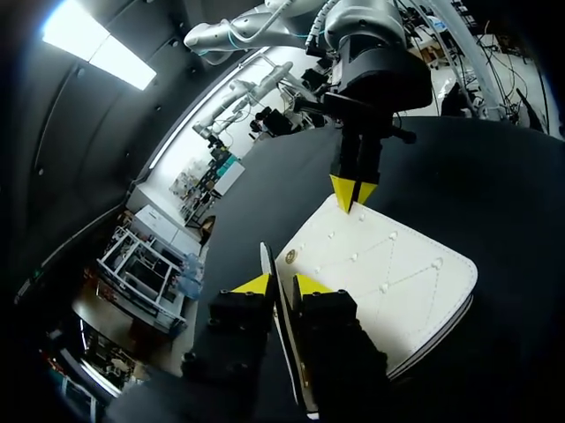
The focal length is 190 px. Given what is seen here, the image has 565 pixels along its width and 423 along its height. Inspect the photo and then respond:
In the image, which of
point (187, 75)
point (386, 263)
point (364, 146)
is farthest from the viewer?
point (187, 75)

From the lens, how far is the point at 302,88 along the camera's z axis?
181.0cm

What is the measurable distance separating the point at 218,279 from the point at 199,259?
3.80 meters

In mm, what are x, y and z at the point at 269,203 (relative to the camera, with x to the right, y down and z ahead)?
(-37, -20, 549)

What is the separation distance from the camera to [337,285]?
15.0 cm

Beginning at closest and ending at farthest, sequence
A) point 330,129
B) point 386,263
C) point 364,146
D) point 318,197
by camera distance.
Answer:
point 386,263 < point 364,146 < point 318,197 < point 330,129

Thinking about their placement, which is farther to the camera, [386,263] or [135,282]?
[135,282]

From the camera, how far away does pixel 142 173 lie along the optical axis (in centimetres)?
430.2

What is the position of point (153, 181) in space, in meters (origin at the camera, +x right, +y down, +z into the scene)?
(-3.995, -0.889, 4.732)

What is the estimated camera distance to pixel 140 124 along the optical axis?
360.7cm

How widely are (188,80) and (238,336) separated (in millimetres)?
5968

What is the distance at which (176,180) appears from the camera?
491.4 cm

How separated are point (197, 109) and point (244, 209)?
527.6 cm

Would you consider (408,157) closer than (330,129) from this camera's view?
Yes

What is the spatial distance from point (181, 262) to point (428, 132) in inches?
178.55

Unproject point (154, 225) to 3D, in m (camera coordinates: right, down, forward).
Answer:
(-3.124, 0.377, 3.803)

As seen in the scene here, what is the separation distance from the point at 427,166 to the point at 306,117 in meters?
5.15

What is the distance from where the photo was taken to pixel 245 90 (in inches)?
51.41

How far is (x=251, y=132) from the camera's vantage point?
4.97 meters

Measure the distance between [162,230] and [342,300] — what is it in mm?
4897

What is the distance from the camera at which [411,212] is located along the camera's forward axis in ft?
0.58

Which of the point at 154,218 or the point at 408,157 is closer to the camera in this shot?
the point at 408,157

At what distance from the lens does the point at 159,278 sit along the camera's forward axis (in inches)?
113.96
